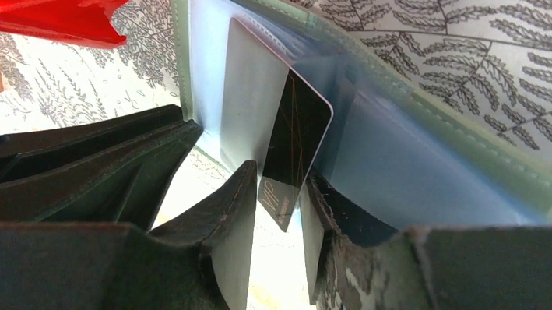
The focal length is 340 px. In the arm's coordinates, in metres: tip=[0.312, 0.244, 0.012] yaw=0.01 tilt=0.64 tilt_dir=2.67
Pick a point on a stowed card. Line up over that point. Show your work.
Stowed card: pixel (268, 95)
Where the gripper would land: (278, 168)
Error right in the image ≈ 0.000 m
Error up in the image ≈ 0.040 m
Image right, in the arm's axes = (cos(yaw), sin(yaw)) = (cos(0.01), sin(0.01)) = (1.000, 0.010)
Image up, in the arm's axes = (-sin(yaw), cos(yaw)) = (-0.010, 1.000)
Move = error right × image right + error up × image up = 0.000 × (1.000, 0.010) + 0.040 × (-0.010, 1.000) = (0.000, 0.040) m
New position = tip + move = (0.312, 0.244) + (0.000, 0.040) = (0.312, 0.284) m
Distance to move = √(0.000² + 0.040²) = 0.040 m
Lined up before the move (within 0.02 m)? 0.040 ≥ 0.02, so no
